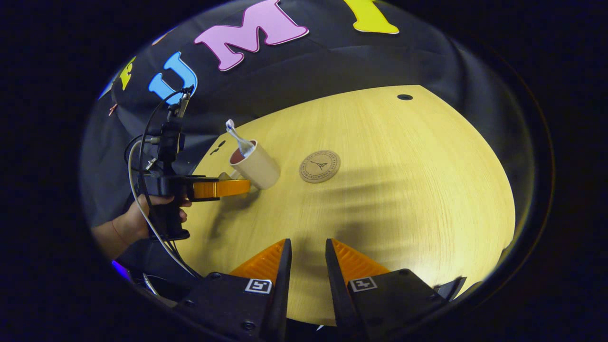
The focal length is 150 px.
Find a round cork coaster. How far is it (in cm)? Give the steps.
Location: (319, 166)
Edges: (300, 176), (339, 157)
Size in pixels = √((339 - 300)² + (176 - 157)²) = 43 px
Physical size ≈ 8.9 cm
Depth = focal length × physical size / size in pixels = 150 × 8.9 / 43 = 31.0 cm
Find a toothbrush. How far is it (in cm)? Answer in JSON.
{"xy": [245, 146], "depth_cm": 26.5}
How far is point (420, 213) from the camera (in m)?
0.16
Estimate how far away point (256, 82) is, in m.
0.47
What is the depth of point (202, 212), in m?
0.39
